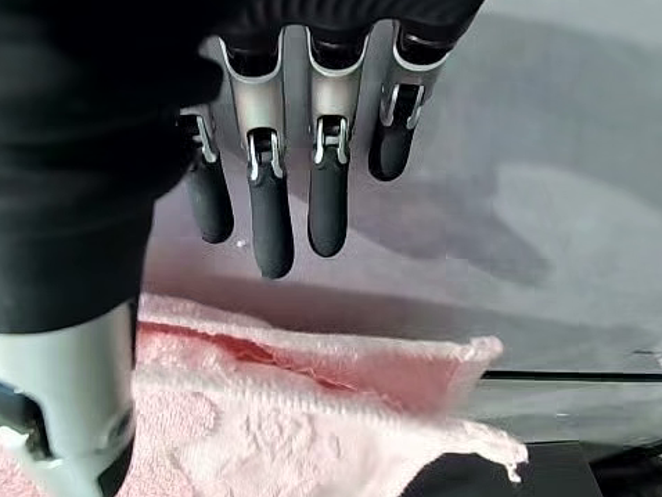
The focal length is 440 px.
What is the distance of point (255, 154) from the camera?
0.474 ft

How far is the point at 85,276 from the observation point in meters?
0.057

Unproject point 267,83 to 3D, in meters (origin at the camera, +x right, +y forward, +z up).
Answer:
(-0.019, 0.127, 0.048)

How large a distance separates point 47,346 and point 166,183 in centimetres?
3.1

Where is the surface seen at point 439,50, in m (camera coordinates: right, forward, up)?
(0.028, 0.117, 0.051)

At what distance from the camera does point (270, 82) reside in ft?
0.418

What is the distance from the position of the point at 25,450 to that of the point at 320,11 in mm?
97

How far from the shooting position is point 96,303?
0.063m

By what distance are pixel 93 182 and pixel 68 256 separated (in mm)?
11

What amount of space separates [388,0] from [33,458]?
0.109m

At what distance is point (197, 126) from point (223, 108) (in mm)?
22

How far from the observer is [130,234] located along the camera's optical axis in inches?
2.38

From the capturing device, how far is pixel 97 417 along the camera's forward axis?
80mm

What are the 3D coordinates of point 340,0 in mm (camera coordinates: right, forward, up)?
(1, 78, 44)

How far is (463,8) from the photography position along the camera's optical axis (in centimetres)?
9.0

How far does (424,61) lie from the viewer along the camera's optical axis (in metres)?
0.122

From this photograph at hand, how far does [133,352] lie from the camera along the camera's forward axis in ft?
0.276

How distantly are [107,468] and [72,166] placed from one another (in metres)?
0.074
